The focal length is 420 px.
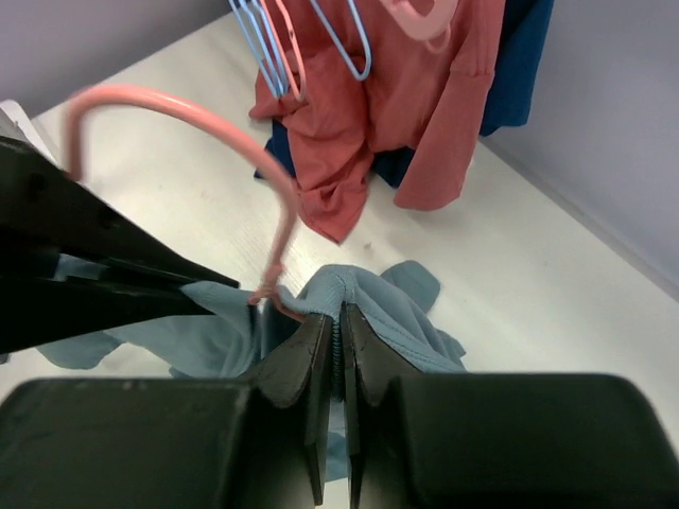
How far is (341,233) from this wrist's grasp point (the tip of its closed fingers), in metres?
0.41

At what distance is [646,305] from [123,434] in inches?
26.76

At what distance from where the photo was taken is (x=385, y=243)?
56.4cm

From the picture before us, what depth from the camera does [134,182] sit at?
0.58 metres

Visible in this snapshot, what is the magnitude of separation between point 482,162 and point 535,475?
65.4cm

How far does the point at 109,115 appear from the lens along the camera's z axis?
24.43 inches

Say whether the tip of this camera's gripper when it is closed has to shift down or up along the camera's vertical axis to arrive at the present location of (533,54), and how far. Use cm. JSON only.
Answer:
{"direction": "up", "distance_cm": 18.7}

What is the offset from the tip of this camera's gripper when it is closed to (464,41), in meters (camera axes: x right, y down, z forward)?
(0.104, -0.191, 0.186)

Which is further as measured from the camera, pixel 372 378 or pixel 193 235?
pixel 193 235

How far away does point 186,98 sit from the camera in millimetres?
642

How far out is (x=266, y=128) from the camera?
626 millimetres

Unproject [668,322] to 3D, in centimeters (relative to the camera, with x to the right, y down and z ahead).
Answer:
(44.0, 9.3, 54.5)

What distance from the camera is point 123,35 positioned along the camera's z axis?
25.65 inches

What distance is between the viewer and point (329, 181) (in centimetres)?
56.3

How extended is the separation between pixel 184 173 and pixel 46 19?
274 millimetres

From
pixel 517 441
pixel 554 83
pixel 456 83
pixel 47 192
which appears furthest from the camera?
pixel 554 83

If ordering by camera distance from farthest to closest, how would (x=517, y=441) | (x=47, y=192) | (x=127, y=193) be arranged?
1. (x=127, y=193)
2. (x=47, y=192)
3. (x=517, y=441)

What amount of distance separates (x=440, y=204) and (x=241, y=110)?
0.35 meters

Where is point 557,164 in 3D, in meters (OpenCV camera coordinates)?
(0.323, -0.128, 0.604)

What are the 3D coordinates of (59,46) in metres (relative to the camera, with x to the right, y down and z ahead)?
(-0.399, -0.299, 0.597)

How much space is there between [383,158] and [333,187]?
0.09 m

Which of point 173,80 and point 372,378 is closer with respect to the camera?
point 372,378

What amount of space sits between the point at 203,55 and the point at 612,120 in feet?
1.98

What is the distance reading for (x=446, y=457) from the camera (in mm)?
32

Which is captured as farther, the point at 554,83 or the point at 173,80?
the point at 173,80

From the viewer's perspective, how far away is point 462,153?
0.42 metres

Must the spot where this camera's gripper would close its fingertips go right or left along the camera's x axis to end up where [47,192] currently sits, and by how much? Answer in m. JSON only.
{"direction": "left", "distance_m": 0.081}
